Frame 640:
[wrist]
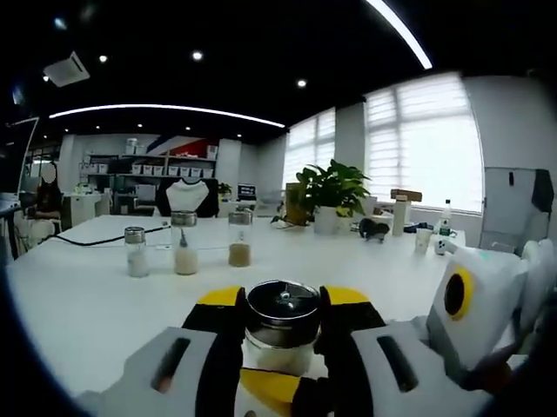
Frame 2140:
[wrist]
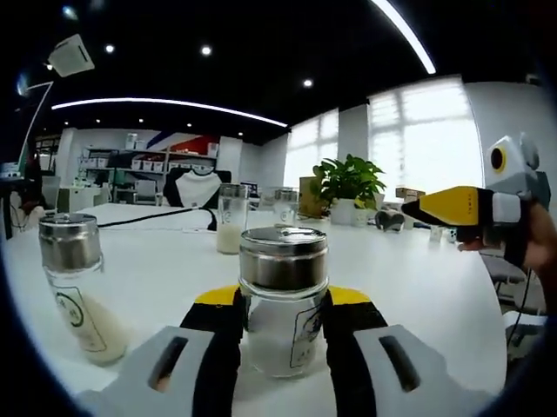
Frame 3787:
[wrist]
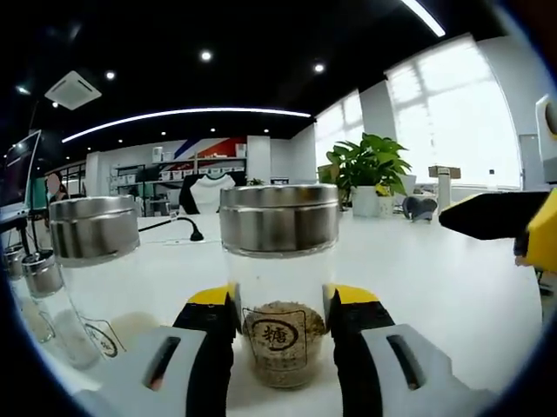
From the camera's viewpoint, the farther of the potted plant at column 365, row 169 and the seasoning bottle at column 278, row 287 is the potted plant.
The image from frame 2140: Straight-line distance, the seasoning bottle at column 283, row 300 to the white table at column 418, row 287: 9.5 inches.
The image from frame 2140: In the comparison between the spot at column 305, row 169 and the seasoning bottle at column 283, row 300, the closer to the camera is the seasoning bottle at column 283, row 300.
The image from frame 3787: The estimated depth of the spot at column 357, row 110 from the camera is 107.6 inches.
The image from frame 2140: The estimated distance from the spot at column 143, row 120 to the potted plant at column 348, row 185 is 214.8 inches.
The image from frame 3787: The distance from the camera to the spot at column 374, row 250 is 12.8 inches.
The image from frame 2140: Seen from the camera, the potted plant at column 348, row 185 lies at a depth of 33.0 inches.
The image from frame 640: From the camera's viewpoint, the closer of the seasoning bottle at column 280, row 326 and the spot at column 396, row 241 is the seasoning bottle at column 280, row 326.
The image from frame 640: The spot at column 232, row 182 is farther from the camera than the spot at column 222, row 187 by 74.2 inches.
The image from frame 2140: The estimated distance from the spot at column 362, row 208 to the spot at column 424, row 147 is 72.5 inches.
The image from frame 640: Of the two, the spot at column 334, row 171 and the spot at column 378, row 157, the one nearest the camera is the spot at column 334, row 171.
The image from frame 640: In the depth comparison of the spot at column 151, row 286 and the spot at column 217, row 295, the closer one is the spot at column 217, row 295.
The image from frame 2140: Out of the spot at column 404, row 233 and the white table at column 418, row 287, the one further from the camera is the spot at column 404, row 233.
